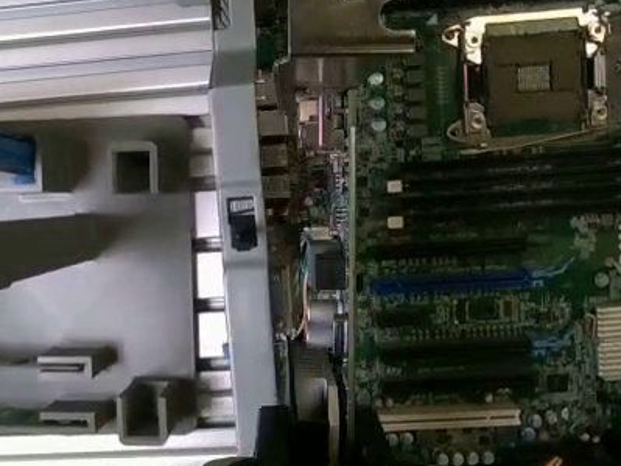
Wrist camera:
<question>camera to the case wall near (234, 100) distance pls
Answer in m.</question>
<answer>Depth: 0.219 m.</answer>
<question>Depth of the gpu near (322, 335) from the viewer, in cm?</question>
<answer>15.3 cm from the camera.</answer>
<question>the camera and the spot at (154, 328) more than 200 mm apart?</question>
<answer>Yes</answer>
